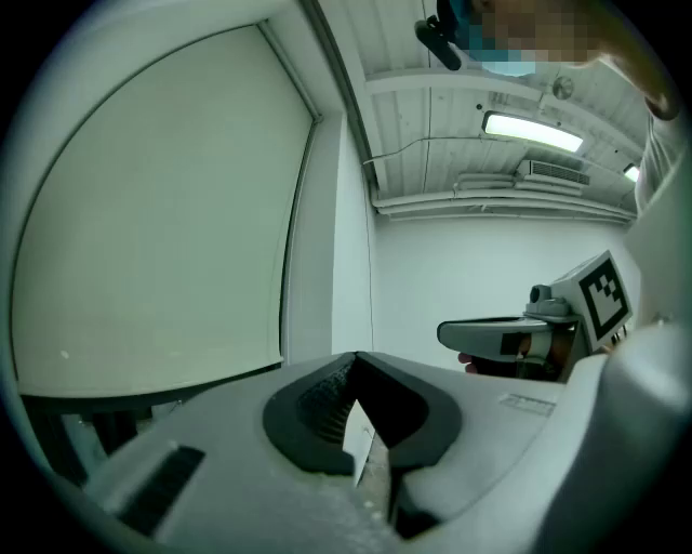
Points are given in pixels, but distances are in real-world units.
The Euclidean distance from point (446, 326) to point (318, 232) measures 0.61 m.
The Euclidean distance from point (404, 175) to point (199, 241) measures 2.04 m.
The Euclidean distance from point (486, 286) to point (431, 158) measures 1.57 m.
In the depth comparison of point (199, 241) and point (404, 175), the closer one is point (199, 241).
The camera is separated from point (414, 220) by 1.99 m.
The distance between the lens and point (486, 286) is 1.59 m.
